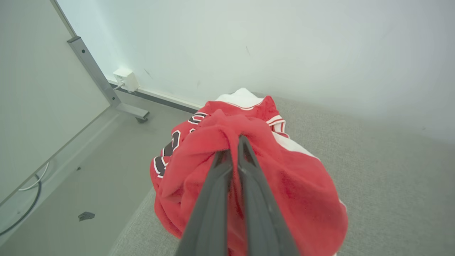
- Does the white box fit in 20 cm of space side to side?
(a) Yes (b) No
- a
